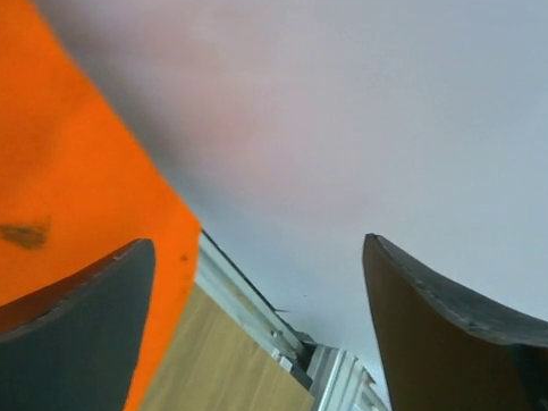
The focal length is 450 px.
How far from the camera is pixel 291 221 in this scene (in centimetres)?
28.1

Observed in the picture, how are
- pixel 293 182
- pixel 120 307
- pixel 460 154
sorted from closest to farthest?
pixel 120 307 < pixel 460 154 < pixel 293 182

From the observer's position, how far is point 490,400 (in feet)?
0.212

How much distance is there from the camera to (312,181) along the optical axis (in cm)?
23.5

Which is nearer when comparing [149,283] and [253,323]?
[149,283]

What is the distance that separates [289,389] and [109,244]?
25.8 centimetres

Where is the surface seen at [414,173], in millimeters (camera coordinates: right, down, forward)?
(64, -15, 203)

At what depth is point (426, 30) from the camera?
14.2cm

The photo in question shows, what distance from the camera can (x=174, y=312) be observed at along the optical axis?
0.897ft

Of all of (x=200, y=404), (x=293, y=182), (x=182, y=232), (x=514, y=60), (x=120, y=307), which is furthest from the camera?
(x=200, y=404)

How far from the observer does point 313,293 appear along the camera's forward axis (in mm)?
373

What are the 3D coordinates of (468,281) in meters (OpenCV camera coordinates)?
(0.116, 0.045, 0.270)

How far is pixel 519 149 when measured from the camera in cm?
17.1

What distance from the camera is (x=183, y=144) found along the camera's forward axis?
248mm

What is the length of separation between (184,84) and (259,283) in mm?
229

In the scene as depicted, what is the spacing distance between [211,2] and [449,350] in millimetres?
138

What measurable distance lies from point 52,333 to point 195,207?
227mm

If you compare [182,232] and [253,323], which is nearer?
[182,232]

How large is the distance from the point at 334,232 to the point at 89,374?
192 mm

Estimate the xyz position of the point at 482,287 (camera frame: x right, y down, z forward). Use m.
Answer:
(0.126, 0.049, 0.271)

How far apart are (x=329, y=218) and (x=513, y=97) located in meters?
0.128

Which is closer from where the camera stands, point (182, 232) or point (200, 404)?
point (182, 232)

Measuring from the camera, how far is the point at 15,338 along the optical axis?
7.1 cm
